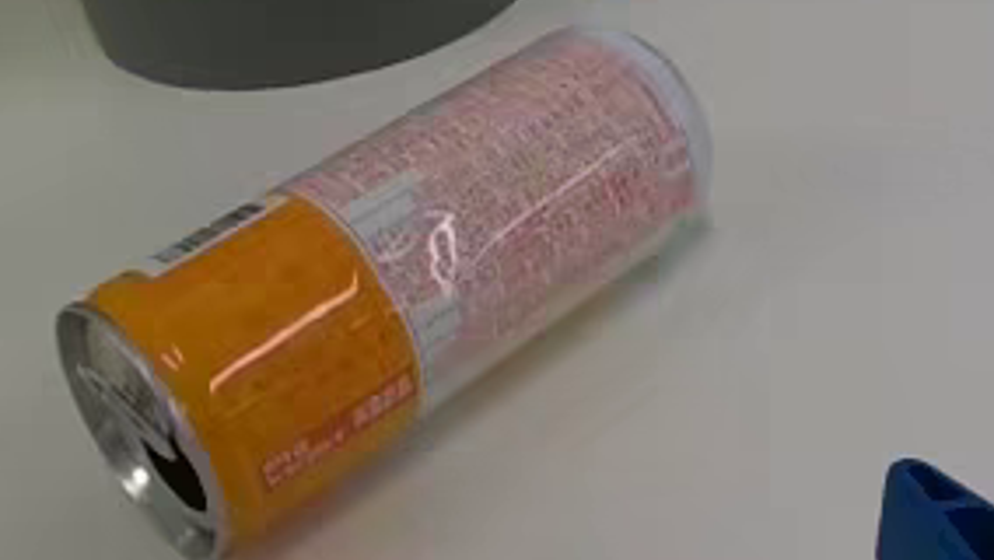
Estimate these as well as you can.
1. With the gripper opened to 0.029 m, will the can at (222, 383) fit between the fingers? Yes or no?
no
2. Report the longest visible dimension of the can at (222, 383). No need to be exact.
0.14 m.
